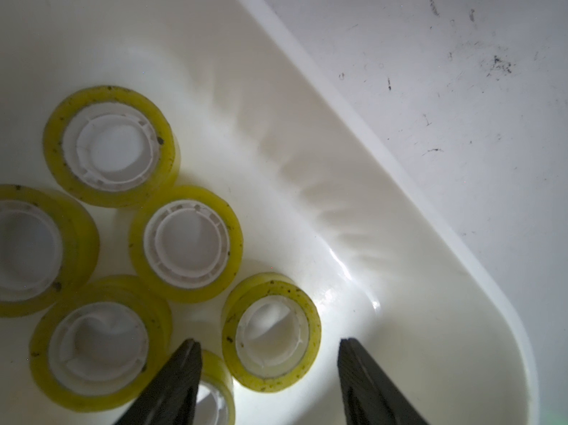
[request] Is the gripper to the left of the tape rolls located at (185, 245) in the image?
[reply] No
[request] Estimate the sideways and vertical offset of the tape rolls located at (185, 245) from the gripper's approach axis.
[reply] The gripper should go 4.1 cm left and 2.4 cm up.
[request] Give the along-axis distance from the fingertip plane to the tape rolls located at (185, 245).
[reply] 3.3 cm more.
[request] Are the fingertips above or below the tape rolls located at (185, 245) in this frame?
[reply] The fingertips appear below the tape rolls located at (185, 245) in the frame.
